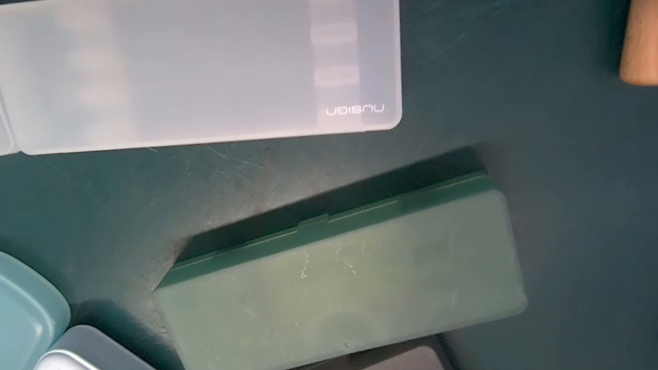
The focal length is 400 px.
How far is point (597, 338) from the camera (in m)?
0.24
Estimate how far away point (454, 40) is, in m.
0.20
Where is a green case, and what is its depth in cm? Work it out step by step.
Pixel: (406, 267)
Edge pixels: (166, 324), (512, 239)
Apparent size = √((512 - 166)² + (324 - 239)²) = 356 px
Actual size ≈ 19.1 cm
Distance = focal length · actual size / apparent size = 400 · 19.1 / 356 = 21.5 cm
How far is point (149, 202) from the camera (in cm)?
23.5
